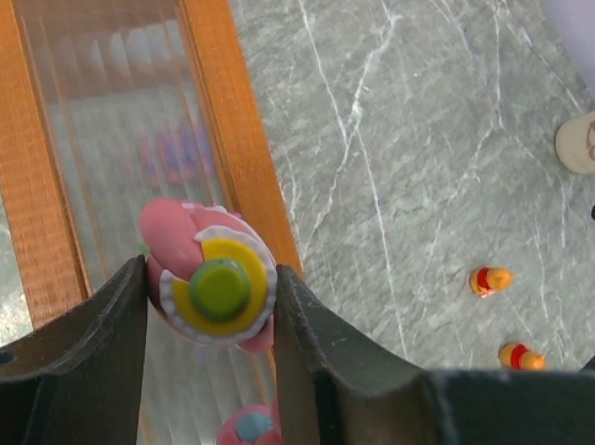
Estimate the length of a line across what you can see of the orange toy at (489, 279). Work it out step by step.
True size: about 4.6 cm
Opposite edges: (471, 287), (510, 271)
Size in the image = sqrt((510 - 471)^2 + (287 - 271)^2) = 42 px
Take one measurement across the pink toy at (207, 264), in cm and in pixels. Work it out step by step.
True size: about 3.9 cm
Opposite edges: (202, 344), (211, 207)
Size in the image = sqrt((211 - 202)^2 + (344 - 207)^2) = 137 px
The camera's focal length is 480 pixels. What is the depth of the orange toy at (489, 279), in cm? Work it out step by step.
Distance from the camera = focal length * true size / size in the image = 480 * 4.6 / 42 = 52.6 cm
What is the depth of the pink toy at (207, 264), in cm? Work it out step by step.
Distance from the camera = focal length * true size / size in the image = 480 * 3.9 / 137 = 13.7 cm
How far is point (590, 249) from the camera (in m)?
0.644
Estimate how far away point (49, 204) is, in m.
0.173
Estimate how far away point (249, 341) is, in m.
0.143
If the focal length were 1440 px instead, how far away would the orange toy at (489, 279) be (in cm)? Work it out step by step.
Distance from the camera = focal length * true size / size in the image = 1440 * 4.6 / 42 = 157.7 cm
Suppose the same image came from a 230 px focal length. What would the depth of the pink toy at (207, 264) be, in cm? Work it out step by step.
Distance from the camera = focal length * true size / size in the image = 230 * 3.9 / 137 = 6.5 cm
